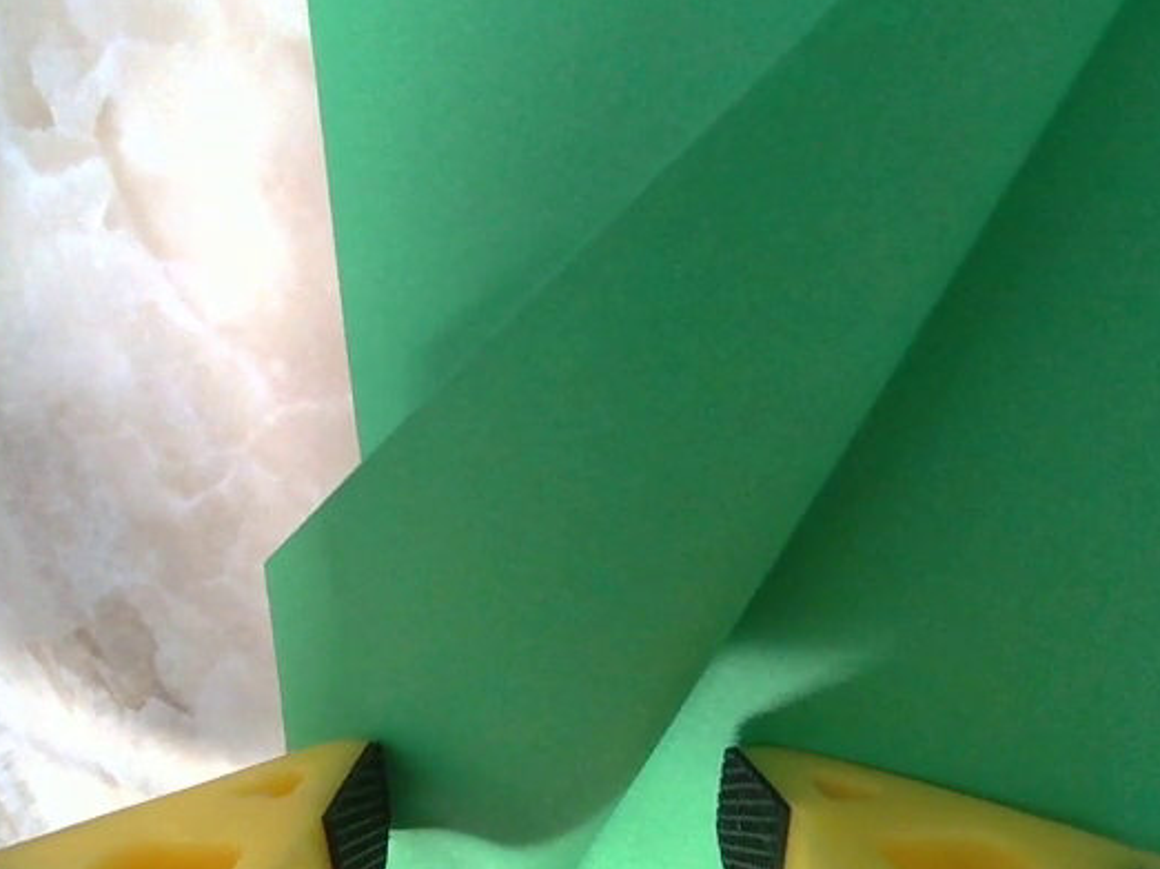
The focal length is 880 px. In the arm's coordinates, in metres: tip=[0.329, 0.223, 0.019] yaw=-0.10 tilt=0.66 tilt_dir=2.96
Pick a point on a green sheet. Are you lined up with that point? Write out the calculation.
Green sheet: pixel (673, 167)
Going straight down, the gripper lands at: (562, 782)
Offset right in the image ≈ 0.009 m
Offset up in the image ≈ 0.063 m
Image right, in the arm's axes = (cos(yaw), sin(yaw)) = (cos(-0.10), sin(-0.10)) = (0.995, -0.100)
Image up, in the arm's axes = (-sin(yaw), cos(yaw)) = (0.100, 0.995)
Move = offset right × image right + offset up × image up = 0.009 × (0.995, -0.100) + 0.063 × (0.100, 0.995) = (0.015, 0.062) m
Goal = tip + move = (0.329, 0.223) + (0.015, 0.062) = (0.344, 0.285) m
Length of the move = √(0.015² + 0.062²) = 0.064 m
Lined up (within 0.02 m)? 0.064 ≥ 0.02, so no
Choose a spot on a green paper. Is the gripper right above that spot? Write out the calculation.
Green paper: pixel (504, 608)
Going straight down, the gripper lands at: (562, 782)
Offset right in the image ≈ -0.004 m
Offset up in the image ≈ 0.023 m
Image right, in the arm's axes = (cos(yaw), sin(yaw)) = (cos(-0.10), sin(-0.10)) = (0.995, -0.100)
Image up, in the arm's axes = (-sin(yaw), cos(yaw)) = (0.100, 0.995)
Move = offset right × image right + offset up × image up = -0.004 × (0.995, -0.100) + 0.023 × (0.100, 0.995) = (-0.002, 0.023) m
Goal = tip + move = (0.329, 0.223) + (-0.002, 0.023) = (0.327, 0.246) m
Length of the move = √((-0.002)² + 0.023²) = 0.023 m
Lined up (within 0.02 m)? 0.023 ≥ 0.02, so no
